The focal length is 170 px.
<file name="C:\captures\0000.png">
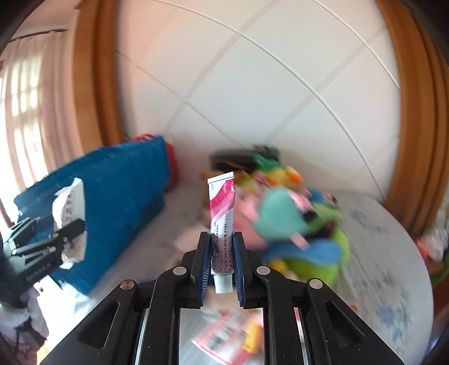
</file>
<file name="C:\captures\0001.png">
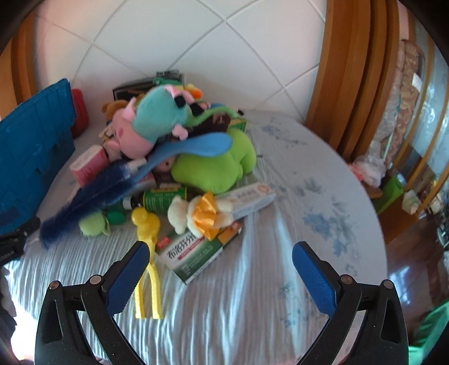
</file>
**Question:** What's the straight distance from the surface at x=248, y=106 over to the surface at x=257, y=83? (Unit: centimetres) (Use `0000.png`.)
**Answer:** 10.6 cm.

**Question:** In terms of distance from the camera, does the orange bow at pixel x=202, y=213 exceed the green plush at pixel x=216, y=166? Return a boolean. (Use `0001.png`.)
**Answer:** False

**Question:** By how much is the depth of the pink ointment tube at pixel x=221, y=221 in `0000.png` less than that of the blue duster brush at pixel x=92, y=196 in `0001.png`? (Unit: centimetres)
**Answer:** 11.0 cm.

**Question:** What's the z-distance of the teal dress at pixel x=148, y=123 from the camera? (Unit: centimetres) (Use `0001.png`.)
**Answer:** 25.0 cm.

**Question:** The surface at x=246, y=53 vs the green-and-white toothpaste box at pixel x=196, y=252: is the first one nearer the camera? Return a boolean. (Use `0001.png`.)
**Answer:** False

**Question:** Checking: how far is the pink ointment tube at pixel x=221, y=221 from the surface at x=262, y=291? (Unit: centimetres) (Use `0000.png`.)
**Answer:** 6.7 cm.

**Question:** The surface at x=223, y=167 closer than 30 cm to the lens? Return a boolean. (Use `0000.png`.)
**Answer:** False

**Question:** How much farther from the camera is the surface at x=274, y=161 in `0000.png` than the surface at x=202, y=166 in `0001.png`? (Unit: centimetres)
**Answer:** 28.2 cm.

